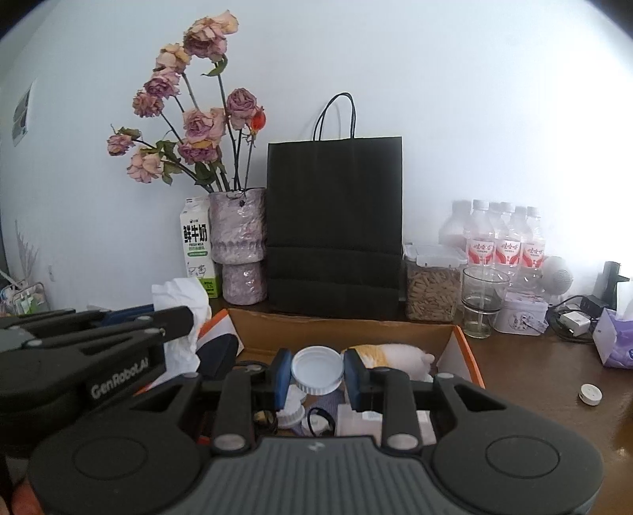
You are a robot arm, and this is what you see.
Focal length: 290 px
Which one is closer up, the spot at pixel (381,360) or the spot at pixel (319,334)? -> The spot at pixel (381,360).
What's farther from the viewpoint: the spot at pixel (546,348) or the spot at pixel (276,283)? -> The spot at pixel (276,283).
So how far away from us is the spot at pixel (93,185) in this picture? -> About 0.805m.
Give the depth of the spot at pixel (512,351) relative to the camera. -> About 0.403m.
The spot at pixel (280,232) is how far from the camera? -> About 0.552m.
